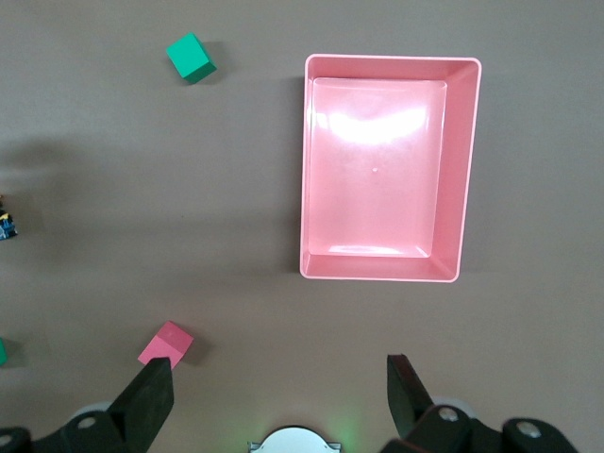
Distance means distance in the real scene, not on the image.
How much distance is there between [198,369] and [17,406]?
1.271 feet

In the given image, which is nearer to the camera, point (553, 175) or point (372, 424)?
point (553, 175)

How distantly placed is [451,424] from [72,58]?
2.404 feet

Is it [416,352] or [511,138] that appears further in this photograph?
[416,352]

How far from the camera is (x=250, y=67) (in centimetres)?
59.2

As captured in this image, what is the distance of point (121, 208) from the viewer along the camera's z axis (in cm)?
64.5

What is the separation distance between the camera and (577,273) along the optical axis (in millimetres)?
647

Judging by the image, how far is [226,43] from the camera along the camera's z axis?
58.6 cm

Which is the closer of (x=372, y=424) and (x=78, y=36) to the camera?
(x=78, y=36)

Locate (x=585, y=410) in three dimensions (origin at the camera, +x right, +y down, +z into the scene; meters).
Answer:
(0.545, 0.353, 0.703)

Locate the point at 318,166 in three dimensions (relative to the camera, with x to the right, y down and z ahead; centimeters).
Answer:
(2.4, -10.5, 62.3)

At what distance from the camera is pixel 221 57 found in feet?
1.94

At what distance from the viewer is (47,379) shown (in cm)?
72.2

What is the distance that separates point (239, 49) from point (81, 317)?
0.57 m

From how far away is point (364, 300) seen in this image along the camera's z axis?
26.35 inches

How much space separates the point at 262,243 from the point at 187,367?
0.29 metres

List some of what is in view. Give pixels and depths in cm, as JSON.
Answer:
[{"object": "button", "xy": [6, 226], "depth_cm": 63.8}]

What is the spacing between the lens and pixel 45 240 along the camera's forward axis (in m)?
0.66
